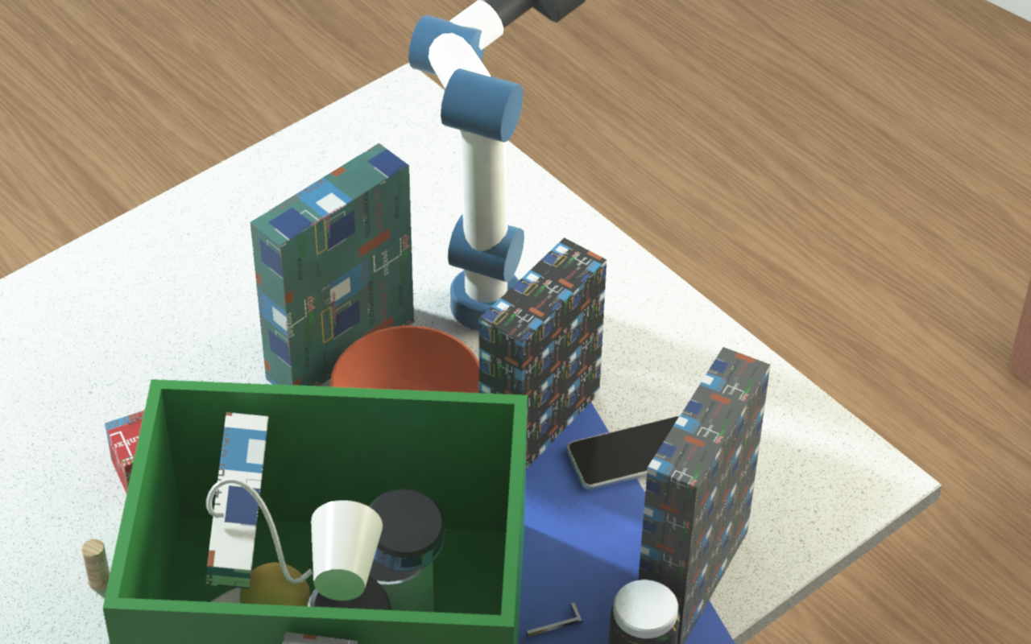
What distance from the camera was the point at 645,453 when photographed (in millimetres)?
2641

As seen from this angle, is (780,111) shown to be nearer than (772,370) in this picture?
No

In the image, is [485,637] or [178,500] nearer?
[485,637]

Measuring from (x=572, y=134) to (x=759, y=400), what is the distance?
199.2 cm

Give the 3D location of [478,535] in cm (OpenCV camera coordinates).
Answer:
(-4.1, 24.0, 256.2)

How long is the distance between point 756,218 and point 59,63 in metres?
1.391

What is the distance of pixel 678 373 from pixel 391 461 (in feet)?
1.394

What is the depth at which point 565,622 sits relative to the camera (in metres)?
2.477

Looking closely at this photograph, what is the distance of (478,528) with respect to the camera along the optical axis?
8.416 ft

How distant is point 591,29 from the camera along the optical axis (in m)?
4.534

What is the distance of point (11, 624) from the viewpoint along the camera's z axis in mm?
2476

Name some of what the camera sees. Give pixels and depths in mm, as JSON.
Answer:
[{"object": "hex key", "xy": [559, 624], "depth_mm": 2476}, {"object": "jar", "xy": [644, 615], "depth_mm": 2312}]

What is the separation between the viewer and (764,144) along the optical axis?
4.306m

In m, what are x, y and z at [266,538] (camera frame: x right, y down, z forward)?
(-0.279, 0.243, 2.556)

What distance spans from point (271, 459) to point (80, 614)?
0.267m

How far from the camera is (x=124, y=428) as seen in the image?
2.581 m

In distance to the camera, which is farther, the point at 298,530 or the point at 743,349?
the point at 743,349

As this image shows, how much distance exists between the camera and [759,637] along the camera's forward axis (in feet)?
11.570
